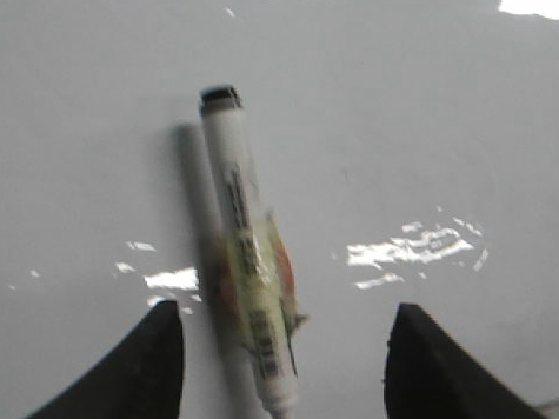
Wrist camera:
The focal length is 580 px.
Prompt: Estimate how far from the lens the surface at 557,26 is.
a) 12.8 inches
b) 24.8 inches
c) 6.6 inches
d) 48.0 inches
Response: a)

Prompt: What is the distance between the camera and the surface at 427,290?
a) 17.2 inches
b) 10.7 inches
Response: b)

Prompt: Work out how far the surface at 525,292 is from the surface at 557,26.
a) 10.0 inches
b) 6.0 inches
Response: b)

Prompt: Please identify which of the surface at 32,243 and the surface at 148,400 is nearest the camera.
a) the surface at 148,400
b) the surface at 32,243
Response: a)

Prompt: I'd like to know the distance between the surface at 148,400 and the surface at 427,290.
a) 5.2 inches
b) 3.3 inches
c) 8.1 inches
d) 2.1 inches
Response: c)

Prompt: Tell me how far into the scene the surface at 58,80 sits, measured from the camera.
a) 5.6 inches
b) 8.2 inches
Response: b)

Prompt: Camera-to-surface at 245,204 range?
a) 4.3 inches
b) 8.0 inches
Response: b)

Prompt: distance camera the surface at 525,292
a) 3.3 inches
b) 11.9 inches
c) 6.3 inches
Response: b)

